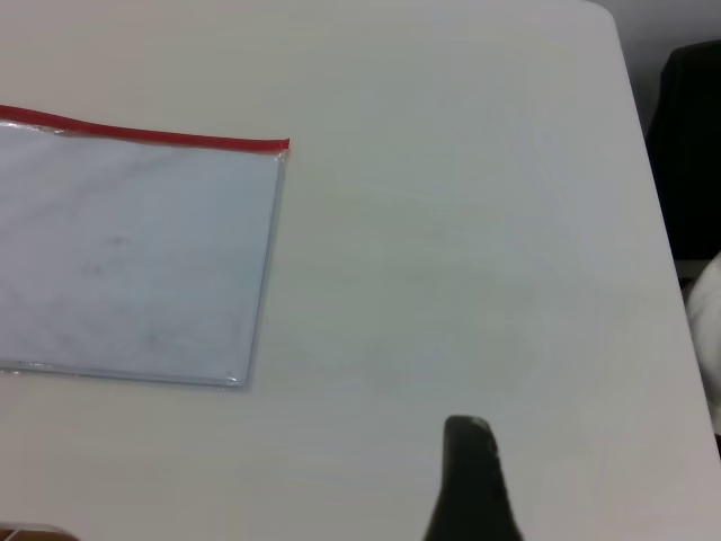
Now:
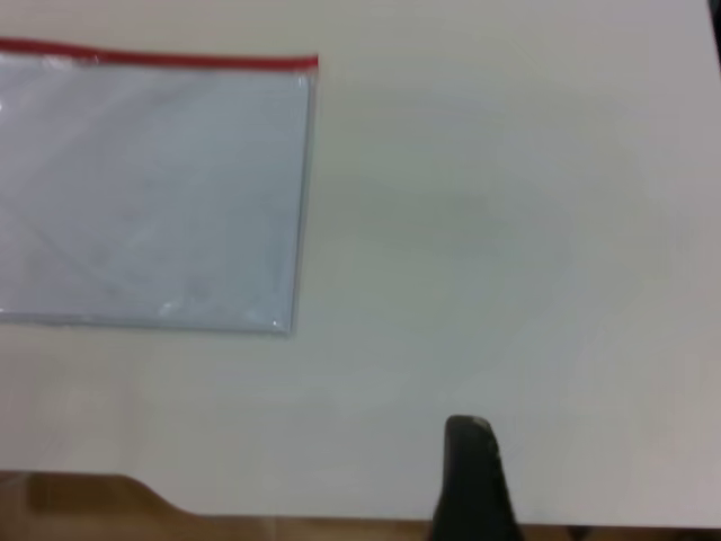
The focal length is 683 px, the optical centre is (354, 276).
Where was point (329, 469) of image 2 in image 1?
[273, 527]
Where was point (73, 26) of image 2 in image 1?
[64, 103]
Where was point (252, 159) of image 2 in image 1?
[222, 226]
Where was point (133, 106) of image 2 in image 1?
[112, 173]
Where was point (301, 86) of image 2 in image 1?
[271, 166]
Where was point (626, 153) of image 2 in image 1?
[571, 243]
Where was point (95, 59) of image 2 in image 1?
[82, 130]
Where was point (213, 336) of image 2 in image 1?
[165, 387]
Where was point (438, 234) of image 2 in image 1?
[395, 303]
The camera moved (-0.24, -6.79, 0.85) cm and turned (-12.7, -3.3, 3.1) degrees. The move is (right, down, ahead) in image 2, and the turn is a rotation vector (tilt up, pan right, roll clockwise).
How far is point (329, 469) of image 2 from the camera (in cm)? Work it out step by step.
Same point in image 1: (273, 527)
Lens distortion: small
Corrected for the turn = (273, 527) rotated by (12.7, 3.3, -3.1) degrees = (325, 368)
Shift in y = 368 - 469 = -101 px
Pixels from centre = 368 - 276 = 92 px
Depth = (focal length · move down - pixels from centre · move ahead) / shift = (683 · (-6.79) - 92 · 0.85) / (-101) = (-4637.57 - 78.2) / (-101) = -4715.77 / (-101) = 46.7 cm
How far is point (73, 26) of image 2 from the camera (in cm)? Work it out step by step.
Same point in image 1: (64, 103)
Lens distortion: small
Corrected for the turn = (64, 103) rotated by (12.7, 3.3, -3.1) degrees = (74, -48)
Shift in y = -48 - 26 = -74 px
Pixels from centre = -48 - 276 = -324 px
Depth = (focal length · move down - pixels from centre · move ahead) / shift = (683 · (-6.79) - (-324) · 0.85) / (-74) = (-4637.57 - (-275.4)) / (-74) = -4362.17 / (-74) = 58.9 cm
